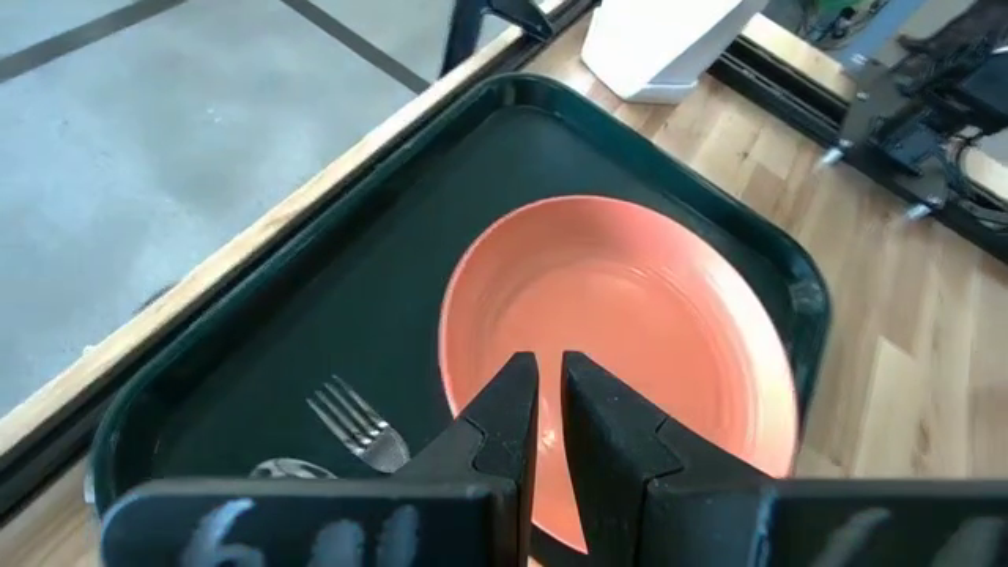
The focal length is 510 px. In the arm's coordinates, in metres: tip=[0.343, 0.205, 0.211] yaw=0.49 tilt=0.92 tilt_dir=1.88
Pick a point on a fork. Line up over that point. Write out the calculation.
Fork: at (355, 424)
Where the gripper would land: (441, 515)
Error right in the image ≈ -0.055 m
Error up in the image ≈ 0.048 m
Image right, in the arm's axes = (cos(yaw), sin(yaw)) = (cos(0.49), sin(0.49)) = (0.882, 0.471)
Image up, in the arm's axes = (-sin(yaw), cos(yaw)) = (-0.471, 0.882)
Move = error right · image right + error up · image up = -0.055 · (0.882, 0.471) + 0.048 · (-0.471, 0.882) = (-0.071, 0.016) m
Goal = tip + move = (0.343, 0.205) + (-0.071, 0.016) = (0.272, 0.221) m
Length of the move = √((-0.071)² + 0.016²) = 0.073 m
Lined up already (within 0.02 m)? 0.073 ≥ 0.02, so no
